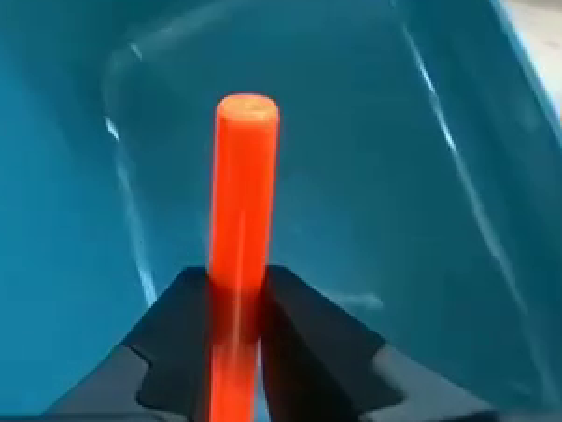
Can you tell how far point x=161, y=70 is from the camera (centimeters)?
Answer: 30
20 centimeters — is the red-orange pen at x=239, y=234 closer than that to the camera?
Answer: yes
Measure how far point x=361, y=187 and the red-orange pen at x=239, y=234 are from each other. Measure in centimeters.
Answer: 18
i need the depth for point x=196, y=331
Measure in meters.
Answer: 0.08
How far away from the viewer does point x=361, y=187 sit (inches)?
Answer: 11
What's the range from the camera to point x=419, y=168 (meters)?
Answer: 0.26
